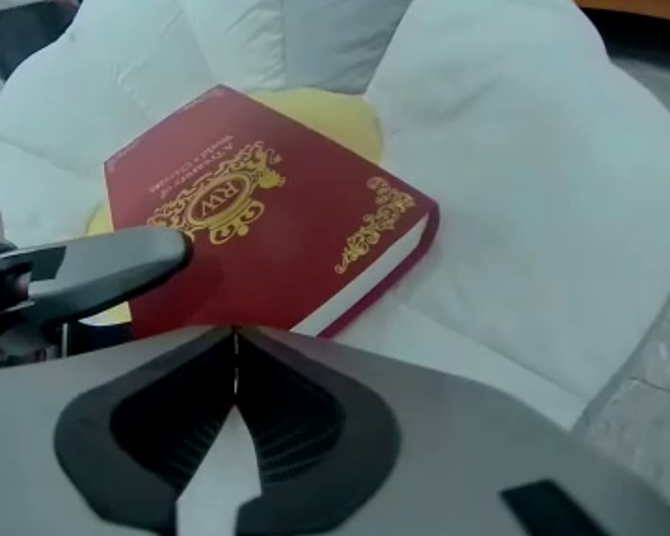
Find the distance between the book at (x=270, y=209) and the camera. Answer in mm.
147 millimetres

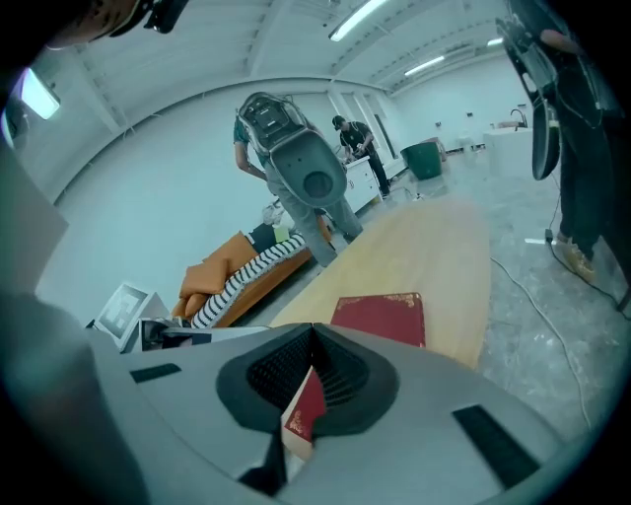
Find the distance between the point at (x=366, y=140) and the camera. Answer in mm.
2144 millimetres

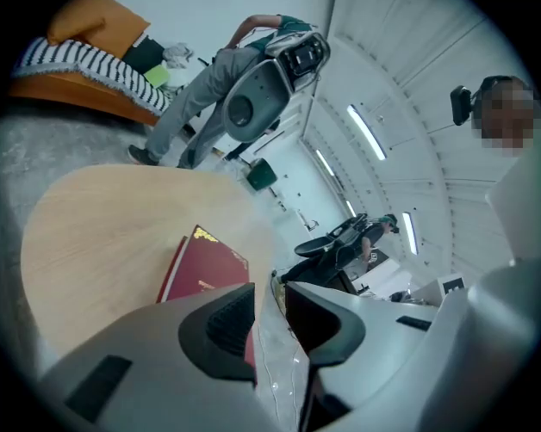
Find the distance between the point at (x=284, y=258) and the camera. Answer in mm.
2106 millimetres

